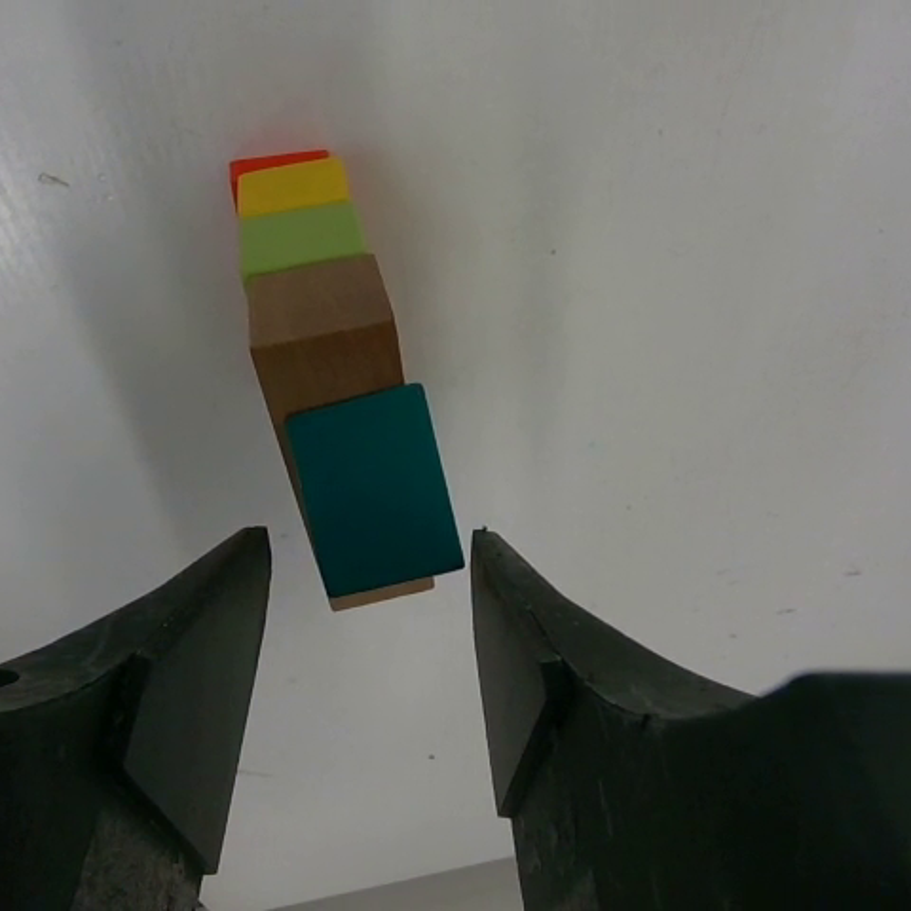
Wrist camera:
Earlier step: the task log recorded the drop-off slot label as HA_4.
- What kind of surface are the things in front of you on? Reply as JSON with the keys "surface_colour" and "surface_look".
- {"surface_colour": "white or pale grey", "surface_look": "flat and smooth, with a few small specks and marks"}
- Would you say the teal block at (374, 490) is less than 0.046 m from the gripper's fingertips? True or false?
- true
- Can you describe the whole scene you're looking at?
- I see red, yellow, lime green, brown wooden and teal blocks in a line on a flat, pale surface, with the teal one appearing closest to me. My two dark gripper fingers come in from the lower left and lower right and are open. The rest of the surface is mostly empty apart from small specks and marks.
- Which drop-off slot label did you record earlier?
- The drop-off slot label I recorded was HA_4.
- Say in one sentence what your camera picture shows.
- A row of coloured and wooden blocks sits on a pale surface, with a teal block nearest the camera and dark gripper fingers on either side at the bottom.
